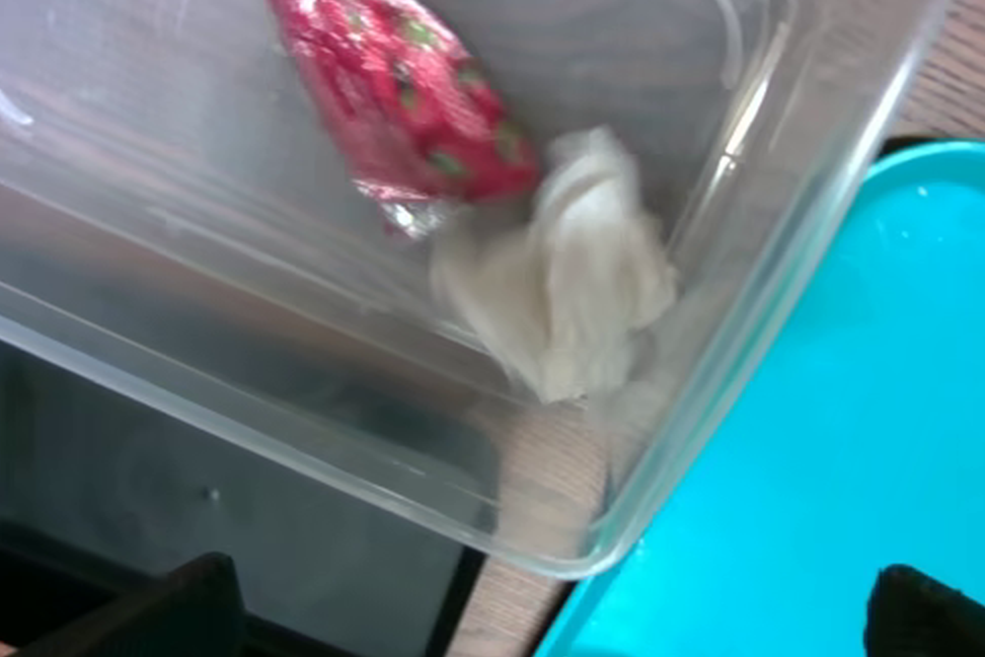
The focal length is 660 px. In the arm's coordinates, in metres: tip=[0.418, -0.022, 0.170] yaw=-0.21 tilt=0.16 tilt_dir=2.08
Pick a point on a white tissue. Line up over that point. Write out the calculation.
White tissue: at (552, 288)
Where the gripper would land: (599, 319)
Error right in the picture ≈ -0.017 m
Error up in the picture ≈ 0.011 m
Picture right, in the arm's axes = (cos(yaw), sin(yaw)) = (cos(-0.21), sin(-0.21)) = (0.978, -0.208)
Picture up, in the arm's axes = (-sin(yaw), cos(yaw)) = (0.208, 0.978)
Move = error right * picture right + error up * picture up = -0.017 * (0.978, -0.208) + 0.011 * (0.208, 0.978) = (-0.014, 0.014) m
Target = tip + move = (0.418, -0.022) + (-0.014, 0.014) = (0.404, -0.008) m
Distance to move = sqrt((-0.014)^2 + 0.014^2) = 0.01980 m
Lined up to begin with (within 0.02 m)? 0.01980 < 0.02, so yes
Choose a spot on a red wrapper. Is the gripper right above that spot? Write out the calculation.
Red wrapper: at (414, 112)
Where the gripper would land: (599, 319)
Error right in the picture ≈ -0.064 m
Error up in the picture ≈ 0.068 m
Picture right, in the arm's axes = (cos(yaw), sin(yaw)) = (cos(-0.21), sin(-0.21)) = (0.978, -0.208)
Picture up, in the arm's axes = (-sin(yaw), cos(yaw)) = (0.208, 0.978)
Move = error right * picture right + error up * picture up = -0.064 * (0.978, -0.208) + 0.068 * (0.208, 0.978) = (-0.048, 0.080) m
Target = tip + move = (0.418, -0.022) + (-0.048, 0.080) = (0.370, 0.058) m
Distance to move = sqrt((-0.048)^2 + 0.080^2) = 0.093 m
Lined up (within 0.02 m)? 0.093 >= 0.02, so no
